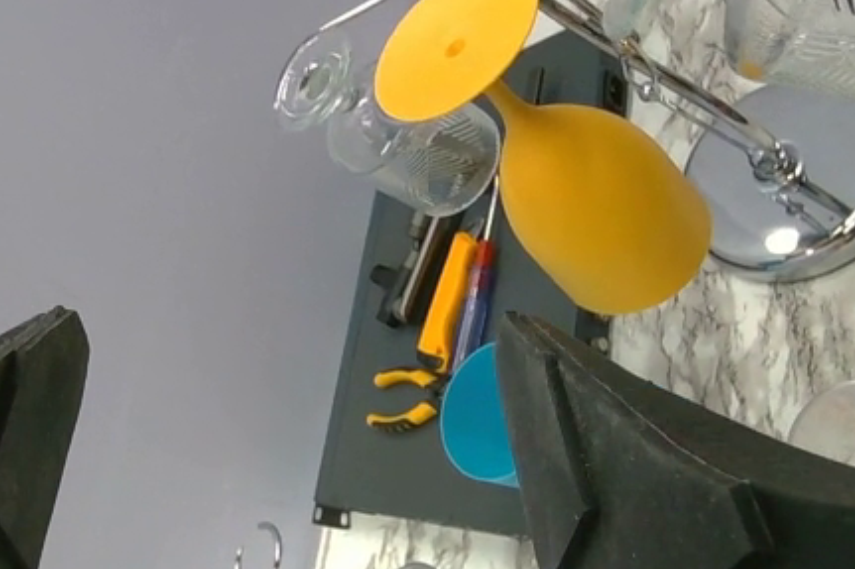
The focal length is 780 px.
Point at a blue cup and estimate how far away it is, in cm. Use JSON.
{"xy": [473, 425], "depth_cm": 48.9}
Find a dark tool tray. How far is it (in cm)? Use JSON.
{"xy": [393, 474], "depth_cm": 67.8}
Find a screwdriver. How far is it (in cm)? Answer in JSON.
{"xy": [473, 320], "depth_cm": 65.0}
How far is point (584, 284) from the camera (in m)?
0.379
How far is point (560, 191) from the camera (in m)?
0.340
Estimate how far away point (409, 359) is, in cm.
71.5
